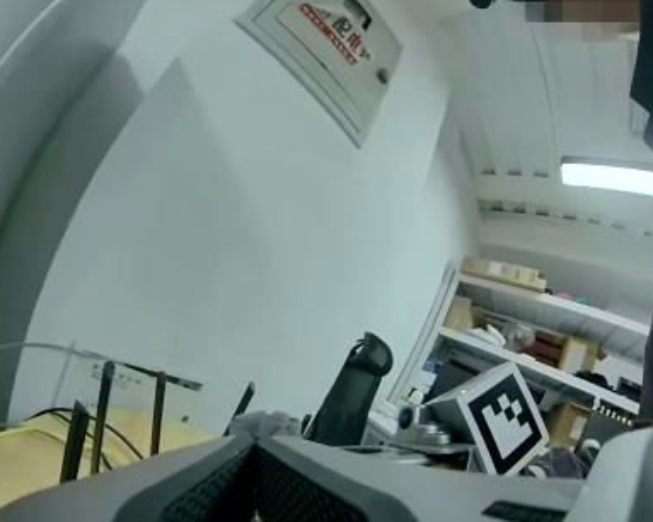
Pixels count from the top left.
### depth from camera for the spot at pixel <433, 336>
1.994 m

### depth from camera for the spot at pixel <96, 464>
0.137 m

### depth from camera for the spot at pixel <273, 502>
0.067 m

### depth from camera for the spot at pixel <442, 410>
0.168 m

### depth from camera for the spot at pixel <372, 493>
0.054 m

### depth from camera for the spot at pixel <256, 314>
0.634 m

